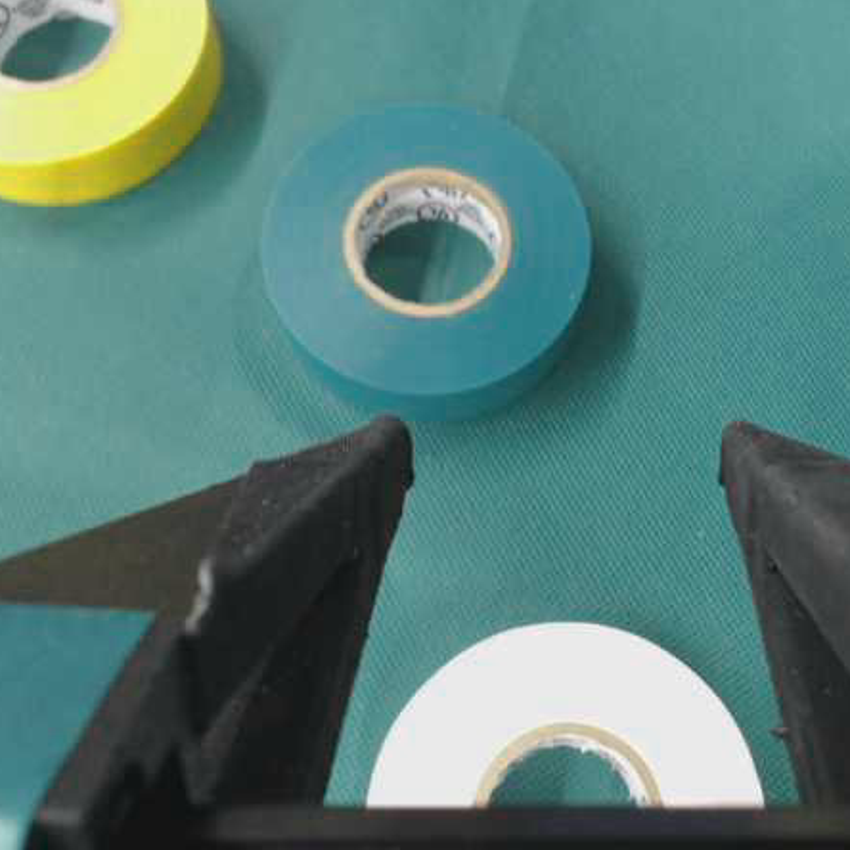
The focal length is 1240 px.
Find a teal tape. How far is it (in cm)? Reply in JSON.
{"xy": [404, 165], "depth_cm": 27.8}
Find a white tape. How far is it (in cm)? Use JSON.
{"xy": [546, 686], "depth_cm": 24.0}
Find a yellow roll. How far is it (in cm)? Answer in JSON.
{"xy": [73, 140], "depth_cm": 27.3}
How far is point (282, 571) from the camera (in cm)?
10.5
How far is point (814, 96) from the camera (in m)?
0.317
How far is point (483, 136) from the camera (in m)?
0.283
